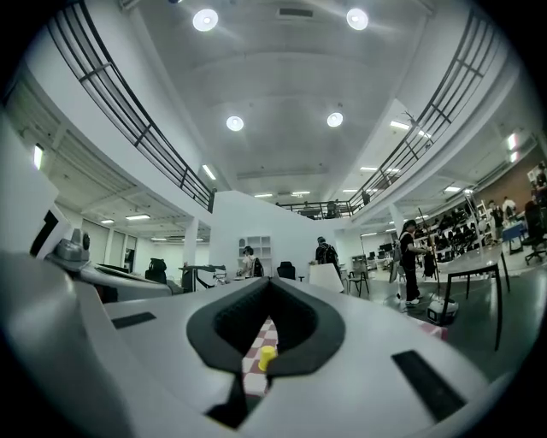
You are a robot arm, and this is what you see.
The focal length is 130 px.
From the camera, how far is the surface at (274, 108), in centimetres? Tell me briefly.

365 cm, roughly.

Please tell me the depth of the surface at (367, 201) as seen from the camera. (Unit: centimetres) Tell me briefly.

492 cm or so.

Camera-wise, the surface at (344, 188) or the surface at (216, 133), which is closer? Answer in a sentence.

The surface at (216, 133) sits closer.

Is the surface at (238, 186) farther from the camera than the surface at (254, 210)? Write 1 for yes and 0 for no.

1

